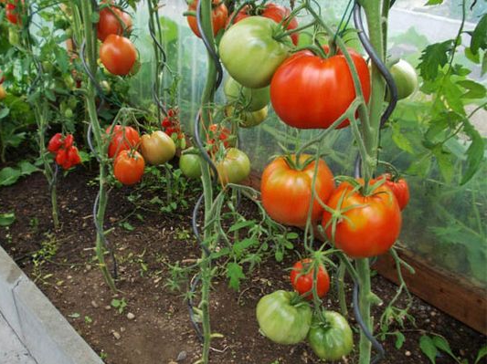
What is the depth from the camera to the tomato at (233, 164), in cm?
124.9
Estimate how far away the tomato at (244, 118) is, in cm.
124.9
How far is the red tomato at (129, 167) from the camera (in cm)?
158.6
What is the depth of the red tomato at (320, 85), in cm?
60.3
